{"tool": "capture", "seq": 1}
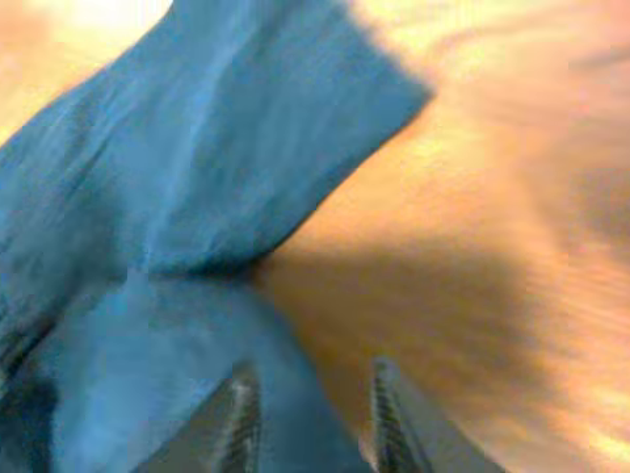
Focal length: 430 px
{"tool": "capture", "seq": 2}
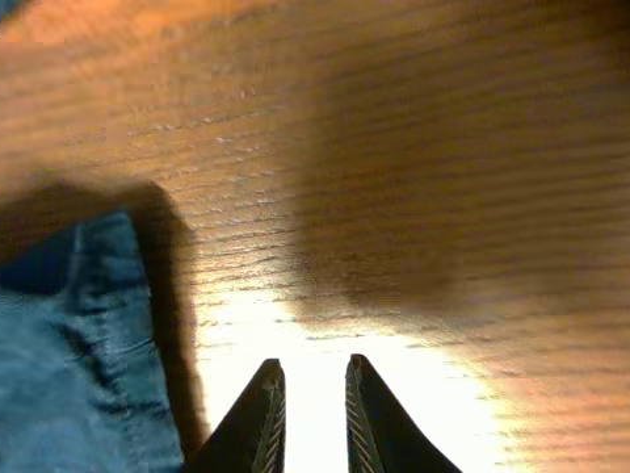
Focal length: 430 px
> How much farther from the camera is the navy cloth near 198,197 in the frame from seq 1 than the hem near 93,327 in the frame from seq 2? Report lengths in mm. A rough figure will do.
250
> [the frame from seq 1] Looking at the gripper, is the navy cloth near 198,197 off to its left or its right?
left
